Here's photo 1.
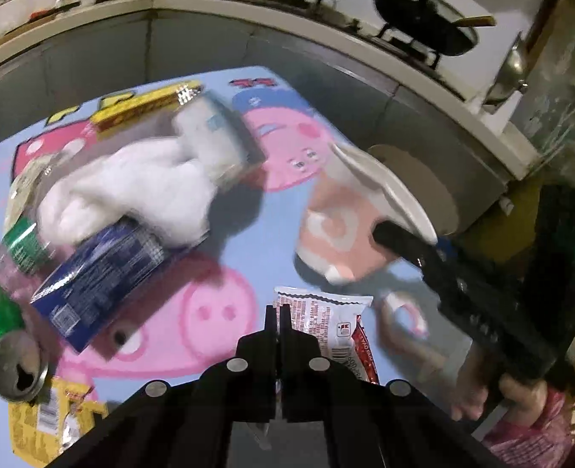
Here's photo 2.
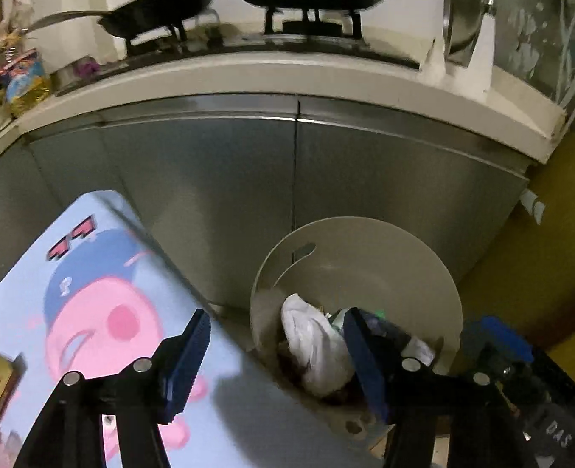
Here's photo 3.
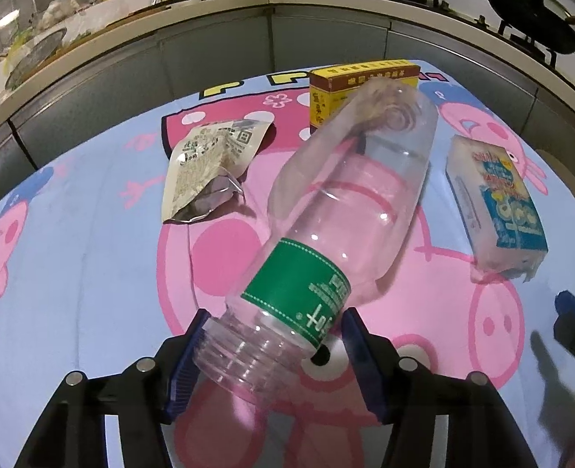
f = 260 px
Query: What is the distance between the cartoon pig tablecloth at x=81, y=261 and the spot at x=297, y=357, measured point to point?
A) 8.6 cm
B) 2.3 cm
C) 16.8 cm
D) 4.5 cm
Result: C) 16.8 cm
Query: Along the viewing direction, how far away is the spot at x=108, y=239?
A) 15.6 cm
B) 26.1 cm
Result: A) 15.6 cm
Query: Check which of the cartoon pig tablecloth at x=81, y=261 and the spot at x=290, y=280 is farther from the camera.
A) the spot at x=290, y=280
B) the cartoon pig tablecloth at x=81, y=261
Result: B) the cartoon pig tablecloth at x=81, y=261
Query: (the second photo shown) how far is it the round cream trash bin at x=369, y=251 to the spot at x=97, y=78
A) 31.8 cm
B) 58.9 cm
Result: B) 58.9 cm
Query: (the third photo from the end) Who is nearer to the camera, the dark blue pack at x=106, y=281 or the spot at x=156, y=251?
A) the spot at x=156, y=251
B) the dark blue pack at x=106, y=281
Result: B) the dark blue pack at x=106, y=281
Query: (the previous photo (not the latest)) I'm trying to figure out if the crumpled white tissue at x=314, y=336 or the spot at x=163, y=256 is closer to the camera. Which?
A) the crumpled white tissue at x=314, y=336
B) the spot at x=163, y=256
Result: B) the spot at x=163, y=256
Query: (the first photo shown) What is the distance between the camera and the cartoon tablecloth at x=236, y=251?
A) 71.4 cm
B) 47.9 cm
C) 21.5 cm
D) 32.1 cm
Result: C) 21.5 cm
